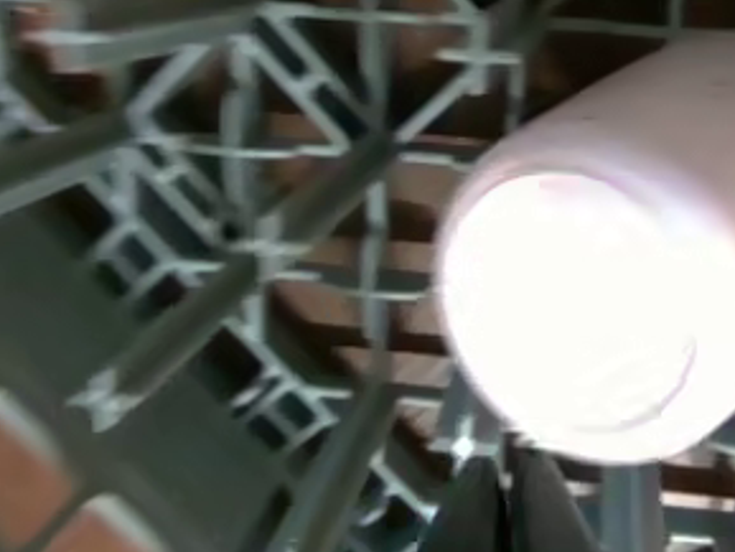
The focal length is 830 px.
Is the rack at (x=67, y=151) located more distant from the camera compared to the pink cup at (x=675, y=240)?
Yes.
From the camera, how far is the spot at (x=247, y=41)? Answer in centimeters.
22.2 cm.
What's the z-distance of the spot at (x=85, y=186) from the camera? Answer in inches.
10.4 in.
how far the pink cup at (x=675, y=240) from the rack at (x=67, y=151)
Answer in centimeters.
15.9 cm.
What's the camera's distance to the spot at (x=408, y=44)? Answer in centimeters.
21.6 cm.
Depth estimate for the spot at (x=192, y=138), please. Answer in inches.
9.3 in.
